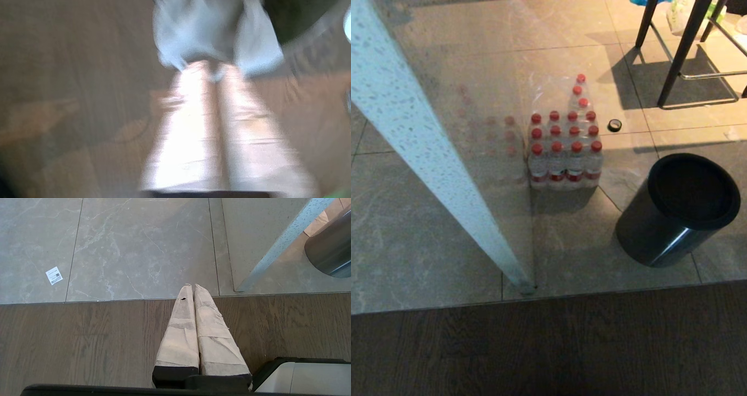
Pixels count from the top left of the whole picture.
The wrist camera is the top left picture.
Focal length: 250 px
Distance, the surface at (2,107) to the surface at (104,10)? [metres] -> Roughly 0.323 metres.
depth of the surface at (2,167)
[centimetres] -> About 68.0 centimetres from the camera.
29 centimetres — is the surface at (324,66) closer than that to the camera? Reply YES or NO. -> NO
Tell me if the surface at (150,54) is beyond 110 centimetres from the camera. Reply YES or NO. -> NO
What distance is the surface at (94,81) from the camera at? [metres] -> Roughly 0.593 metres from the viewpoint.
